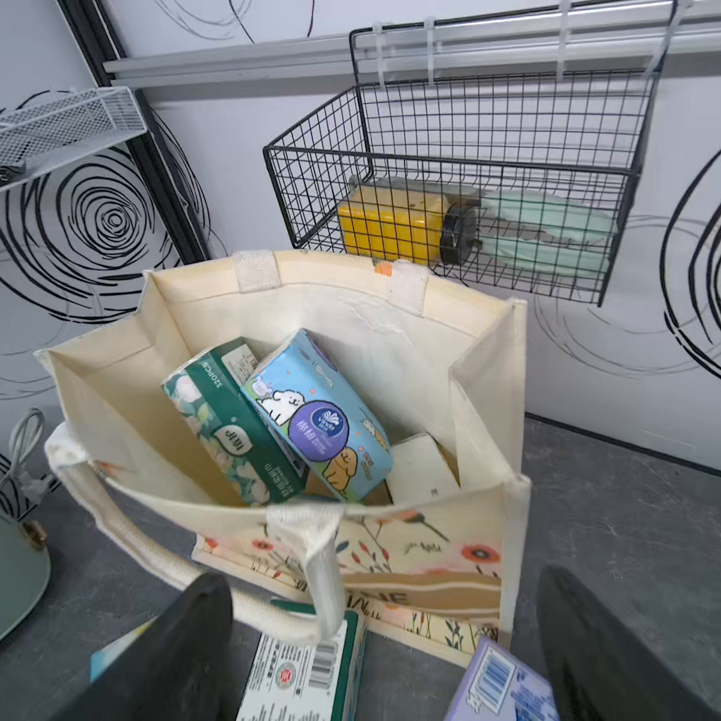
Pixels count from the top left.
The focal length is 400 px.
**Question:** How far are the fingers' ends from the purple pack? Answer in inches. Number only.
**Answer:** 12.0

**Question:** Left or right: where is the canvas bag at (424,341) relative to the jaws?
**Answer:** right

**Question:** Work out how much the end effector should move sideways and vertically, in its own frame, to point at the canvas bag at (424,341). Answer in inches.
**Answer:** 1.2 right / 1.7 down

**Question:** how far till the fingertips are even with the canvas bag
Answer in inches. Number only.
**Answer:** 9.1

